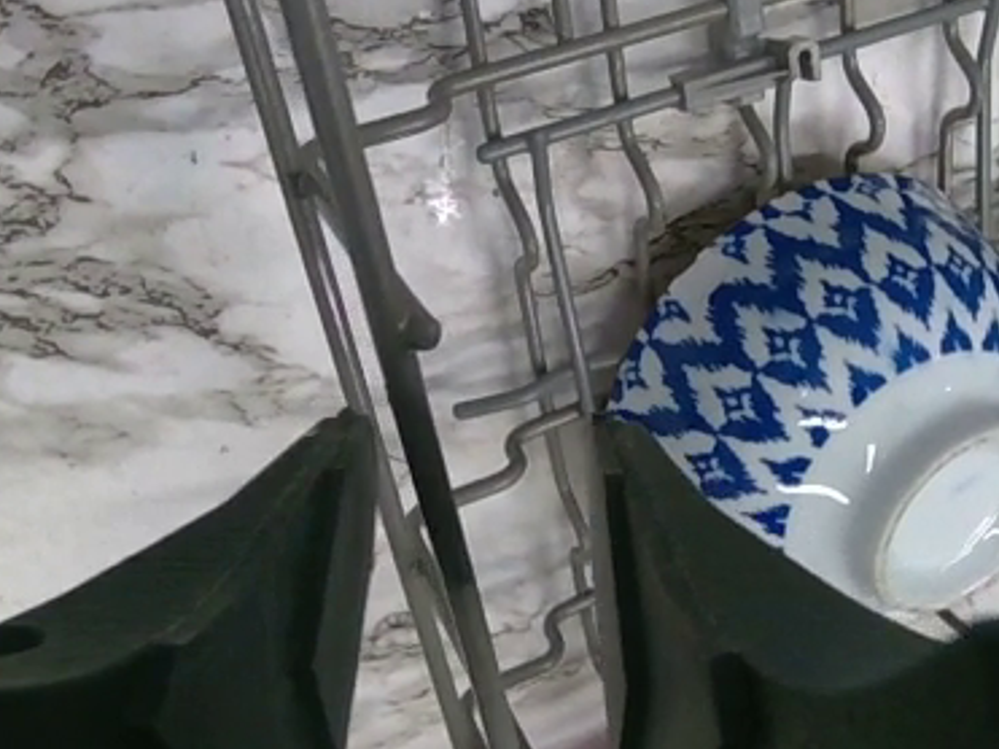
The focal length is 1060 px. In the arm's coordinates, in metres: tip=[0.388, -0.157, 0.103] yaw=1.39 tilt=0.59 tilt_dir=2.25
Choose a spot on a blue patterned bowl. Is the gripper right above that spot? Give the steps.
Blue patterned bowl: at (838, 370)
Spot straight below the gripper: (337, 249)
Gap right in the picture ≈ 0.078 m
Gap up in the picture ≈ -0.013 m
Picture right, in the arm's axes = (cos(yaw), sin(yaw)) = (cos(1.39), sin(1.39)) = (0.180, 0.984)
Picture up, in the arm's axes = (-sin(yaw), cos(yaw)) = (-0.984, 0.180)
Move = gap right × picture right + gap up × picture up = 0.078 × (0.180, 0.984) + (-0.013) × (-0.984, 0.180) = (0.027, 0.074) m
New position = tip + move = (0.388, -0.157) + (0.027, 0.074) = (0.415, -0.083) m
Length of the move = √(0.027² + 0.074²) = 0.079 m
Lined up (within 0.02 m)? 0.079 ≥ 0.02, so no
